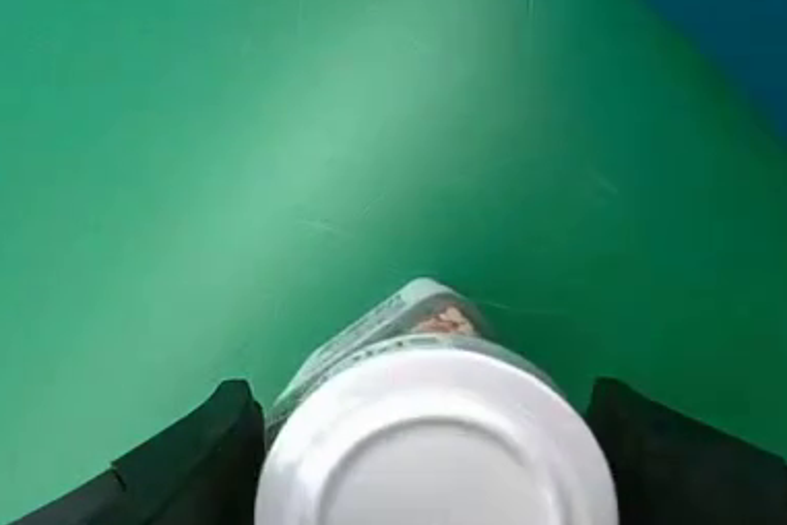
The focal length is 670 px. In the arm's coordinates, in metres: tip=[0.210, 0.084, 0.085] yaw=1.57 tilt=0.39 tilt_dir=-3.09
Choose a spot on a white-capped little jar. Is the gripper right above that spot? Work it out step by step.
White-capped little jar: pixel (436, 517)
Going straight down, the gripper lands at: (420, 415)
Gap right in the picture ≈ 0.000 m
Gap up in the picture ≈ -0.009 m
Picture right, in the arm's axes = (cos(yaw), sin(yaw)) = (cos(1.57), sin(1.57)) = (0.001, 1.000)
Picture up, in the arm's axes = (-sin(yaw), cos(yaw)) = (-1.000, 0.001)
Move = gap right × picture right + gap up × picture up = 0.000 × (0.001, 1.000) + (-0.009) × (-1.000, 0.001) = (0.009, 0.000) m
Target = tip + move = (0.210, 0.084) + (0.009, 0.000) = (0.219, 0.084) m
Length of the move = √(0.009² + 0.000²) = 0.009 m
Lined up (within 0.02 m)? 0.009 < 0.02, so yes
